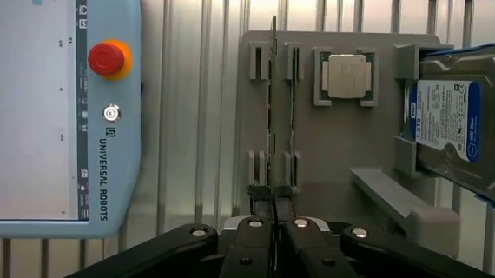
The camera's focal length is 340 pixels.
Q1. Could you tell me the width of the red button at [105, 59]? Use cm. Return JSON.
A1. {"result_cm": 3.0}

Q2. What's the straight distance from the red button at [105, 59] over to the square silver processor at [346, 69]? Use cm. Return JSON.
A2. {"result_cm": 22.6}

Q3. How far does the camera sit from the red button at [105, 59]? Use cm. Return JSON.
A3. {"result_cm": 29.6}

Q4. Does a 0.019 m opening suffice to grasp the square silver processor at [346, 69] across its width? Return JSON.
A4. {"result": false}

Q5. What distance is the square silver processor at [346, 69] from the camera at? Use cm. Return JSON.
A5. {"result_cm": 34.0}

